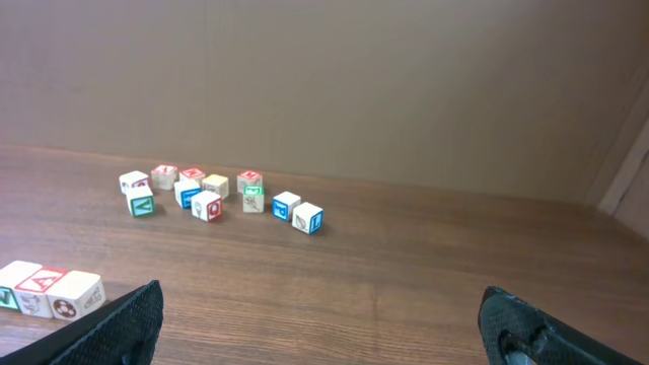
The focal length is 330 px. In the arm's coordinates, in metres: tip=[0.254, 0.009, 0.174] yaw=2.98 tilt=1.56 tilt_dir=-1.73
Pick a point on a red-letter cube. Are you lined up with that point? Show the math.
Red-letter cube: pixel (41, 289)
Spot straight below the gripper: below the picture
Error right in the picture ~ -0.234 m
Error up in the picture ~ 0.148 m
Picture right, in the arm's axes = (cos(yaw), sin(yaw)) = (cos(2.98), sin(2.98)) = (-0.987, 0.161)
Picture up, in the arm's axes = (-sin(yaw), cos(yaw)) = (-0.161, -0.987)
Move = error right * picture right + error up * picture up = -0.234 * (-0.987, 0.161) + 0.148 * (-0.161, -0.987) = (0.207, -0.184) m
Goal = tip + move = (0.254, 0.009) + (0.207, -0.184) = (0.461, -0.175) m
Length of the move = sqrt(0.207**2 + (-0.184)**2) = 0.277 m
Lined up (within 0.02 m)? 0.277 >= 0.02, so no
